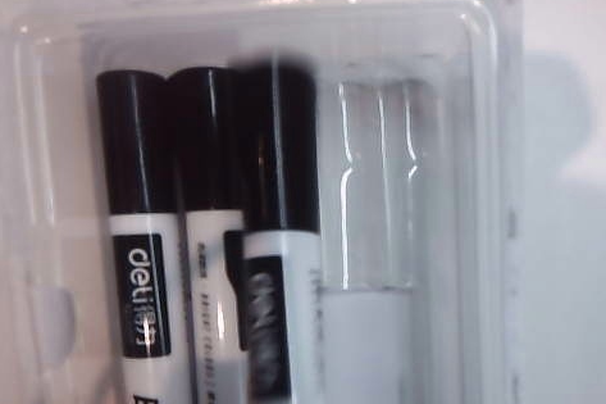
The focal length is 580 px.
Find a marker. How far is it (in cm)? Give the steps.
Position in the image: (132, 95)
Edges: (122, 330), (185, 325)
Span in pixels = √((185 - 122)² + (330 - 325)²) = 63 px
Actual span ≈ 1.3 cm
Depth = focal length · actual span / span in pixels = 580 · 1.3 / 63 = 12.0 cm
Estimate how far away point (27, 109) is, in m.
0.140
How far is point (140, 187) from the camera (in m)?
0.125
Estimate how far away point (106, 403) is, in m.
0.147
